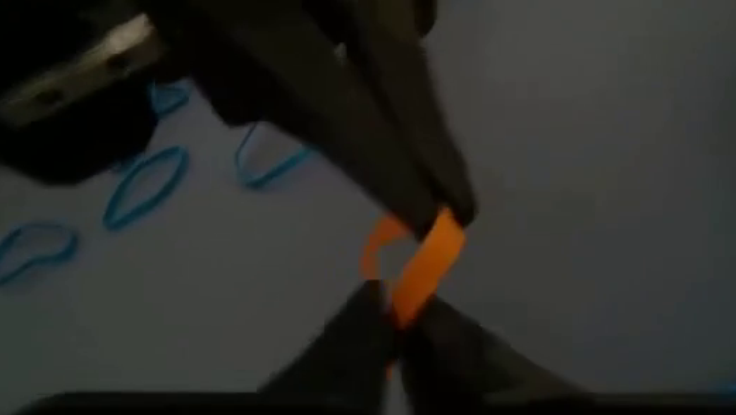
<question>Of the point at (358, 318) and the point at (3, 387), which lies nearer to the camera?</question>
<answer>The point at (358, 318).</answer>
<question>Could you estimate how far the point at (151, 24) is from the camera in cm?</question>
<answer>10.3 cm.</answer>
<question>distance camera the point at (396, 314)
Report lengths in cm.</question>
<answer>8.8 cm.</answer>
